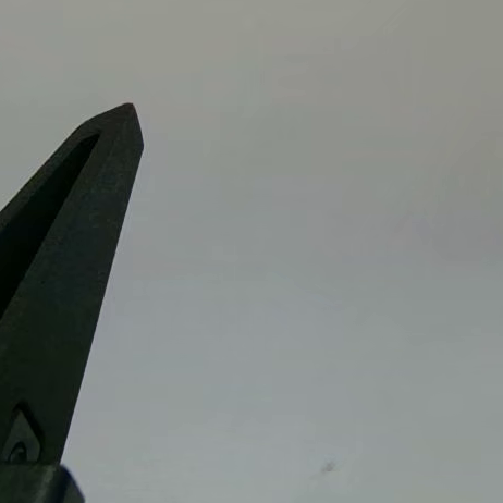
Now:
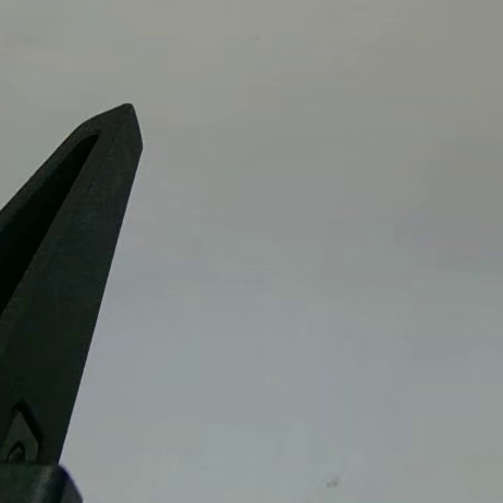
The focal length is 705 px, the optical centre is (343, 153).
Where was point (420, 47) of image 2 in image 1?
[425, 37]
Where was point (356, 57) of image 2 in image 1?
[360, 45]
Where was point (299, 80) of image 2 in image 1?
[303, 66]
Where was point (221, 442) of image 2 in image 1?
[220, 425]
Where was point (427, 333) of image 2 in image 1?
[427, 322]
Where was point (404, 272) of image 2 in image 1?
[405, 261]
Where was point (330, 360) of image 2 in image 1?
[330, 347]
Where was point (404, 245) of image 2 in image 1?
[405, 234]
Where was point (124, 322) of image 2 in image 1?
[124, 304]
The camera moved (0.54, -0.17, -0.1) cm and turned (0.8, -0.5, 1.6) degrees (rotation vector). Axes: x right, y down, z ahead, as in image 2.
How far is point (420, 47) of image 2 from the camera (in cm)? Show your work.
In image 1: (425, 37)
Lens distortion: small
With the camera's turn undone = (425, 37) rotated by (-0.8, 0.5, -1.6) degrees = (428, 45)
Disparity in x = 428 - 420 = 8 px, too small to triangulate
Estimated depth ≈ 54.4 cm
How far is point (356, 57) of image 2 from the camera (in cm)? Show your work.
In image 1: (360, 45)
Lens distortion: small
With the camera's turn undone = (360, 45) rotated by (-0.8, 0.5, -1.6) degrees = (363, 55)
Disparity in x = 363 - 356 = 7 px, too small to triangulate
Estimated depth ≈ 53.4 cm
